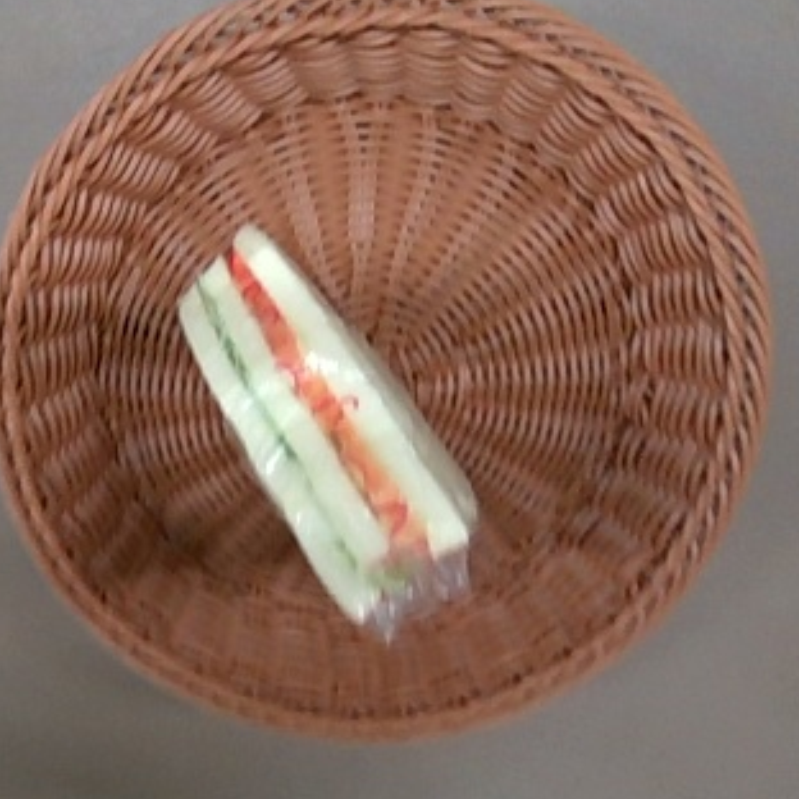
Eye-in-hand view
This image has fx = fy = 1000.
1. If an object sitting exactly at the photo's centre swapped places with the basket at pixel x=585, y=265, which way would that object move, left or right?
Right
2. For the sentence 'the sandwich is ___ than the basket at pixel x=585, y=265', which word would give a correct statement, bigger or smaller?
Smaller
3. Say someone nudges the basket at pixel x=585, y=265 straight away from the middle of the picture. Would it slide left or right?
Right
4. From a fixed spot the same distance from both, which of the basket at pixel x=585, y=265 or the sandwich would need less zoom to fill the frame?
The basket
